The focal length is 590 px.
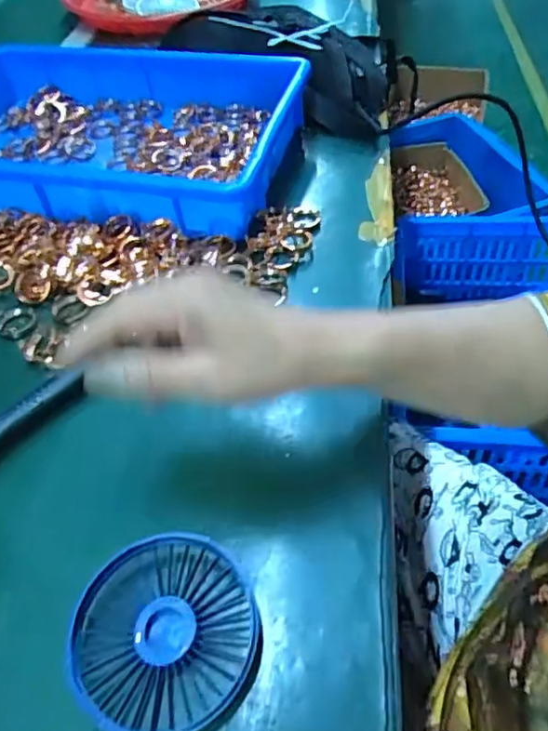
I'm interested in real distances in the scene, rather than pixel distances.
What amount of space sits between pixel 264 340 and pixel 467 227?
0.83 m

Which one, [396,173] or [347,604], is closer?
[347,604]

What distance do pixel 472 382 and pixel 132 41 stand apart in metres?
0.69

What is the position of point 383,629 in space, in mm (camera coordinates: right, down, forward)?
(54, 128, 296)

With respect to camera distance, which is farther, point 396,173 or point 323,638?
point 396,173

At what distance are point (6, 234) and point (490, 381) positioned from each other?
0.40 metres

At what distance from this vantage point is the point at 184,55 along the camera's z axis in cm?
57.1

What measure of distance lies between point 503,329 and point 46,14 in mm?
790

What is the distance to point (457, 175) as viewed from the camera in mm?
1324

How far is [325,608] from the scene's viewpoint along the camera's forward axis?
0.999ft

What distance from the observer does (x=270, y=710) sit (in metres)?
0.28

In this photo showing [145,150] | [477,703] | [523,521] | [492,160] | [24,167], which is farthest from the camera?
[492,160]

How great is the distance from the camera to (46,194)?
19.08 inches

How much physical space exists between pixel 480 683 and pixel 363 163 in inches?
17.33

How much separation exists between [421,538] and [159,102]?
51.4 cm

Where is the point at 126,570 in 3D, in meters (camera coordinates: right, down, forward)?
(-0.077, 0.106, 0.321)

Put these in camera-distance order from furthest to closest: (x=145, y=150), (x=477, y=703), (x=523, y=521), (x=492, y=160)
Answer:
(x=492, y=160) → (x=145, y=150) → (x=523, y=521) → (x=477, y=703)

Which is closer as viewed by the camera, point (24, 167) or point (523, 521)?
point (24, 167)

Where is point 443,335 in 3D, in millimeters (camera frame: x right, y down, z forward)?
(97, -17, 332)

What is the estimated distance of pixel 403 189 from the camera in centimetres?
133.1

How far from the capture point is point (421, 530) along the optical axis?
1.815ft

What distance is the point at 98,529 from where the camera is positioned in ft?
1.17

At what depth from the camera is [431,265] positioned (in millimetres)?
1092
